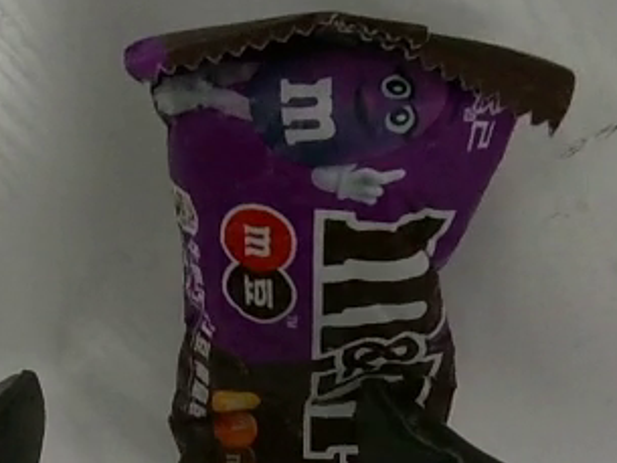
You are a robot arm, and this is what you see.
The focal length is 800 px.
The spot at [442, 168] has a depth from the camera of 5 in.
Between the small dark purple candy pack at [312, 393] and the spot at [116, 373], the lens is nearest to the small dark purple candy pack at [312, 393].
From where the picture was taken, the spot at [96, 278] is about 6 in away.
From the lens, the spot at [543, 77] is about 4 in away.
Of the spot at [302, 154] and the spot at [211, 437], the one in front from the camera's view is the spot at [302, 154].
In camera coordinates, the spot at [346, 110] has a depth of 4 in.
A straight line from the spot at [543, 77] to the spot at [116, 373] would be 4 in long.
